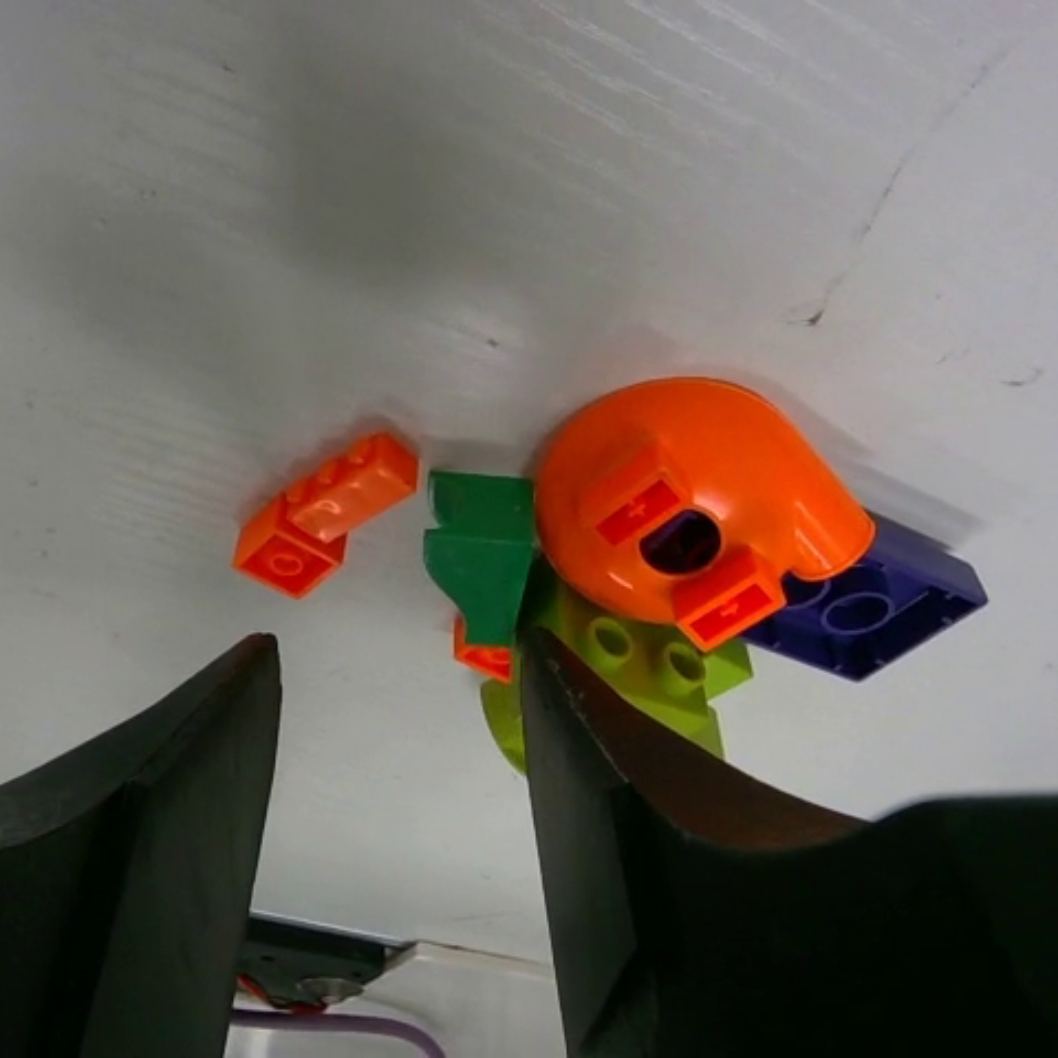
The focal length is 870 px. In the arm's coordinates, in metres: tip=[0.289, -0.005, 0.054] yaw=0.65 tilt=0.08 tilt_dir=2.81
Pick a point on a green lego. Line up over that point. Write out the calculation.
Green lego: pixel (481, 545)
Spot straight below the gripper: (408, 525)
Offset right in the image ≈ 0.013 m
Offset up in the image ≈ 0.013 m, after correcting for the viewing angle (in raw pixels, the point is below the landing spot)
Image right, in the arm's axes = (cos(yaw), sin(yaw)) = (cos(0.65), sin(0.65)) = (0.796, 0.605)
Image up, in the arm's axes = (-sin(yaw), cos(yaw)) = (-0.605, 0.796)
Move = offset right × image right + offset up × image up = 0.013 × (0.796, 0.605) + 0.013 × (-0.605, 0.796) = (0.002, 0.018) m
New position = tip + move = (0.289, -0.005) + (0.002, 0.018) = (0.291, 0.013) m
Distance to move = √(0.002² + 0.018²) = 0.018 m
Already lined up (within 0.02 m)? 0.018 < 0.02, so yes
